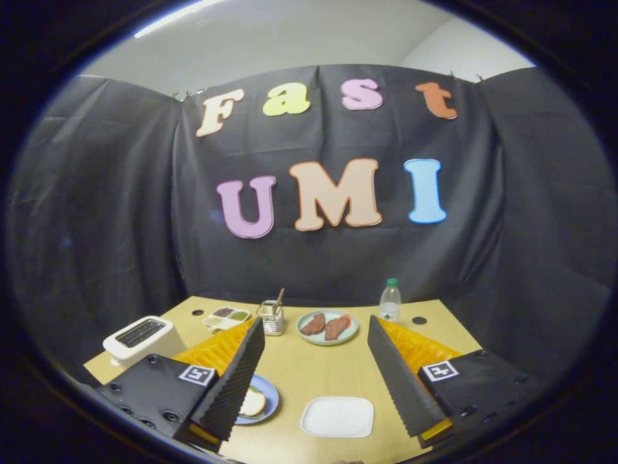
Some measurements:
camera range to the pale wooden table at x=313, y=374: 42.3 centimeters
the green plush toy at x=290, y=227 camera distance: no green plush toy visible
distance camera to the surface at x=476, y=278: 72.7 centimeters
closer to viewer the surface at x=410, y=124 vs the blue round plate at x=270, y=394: the blue round plate at x=270, y=394
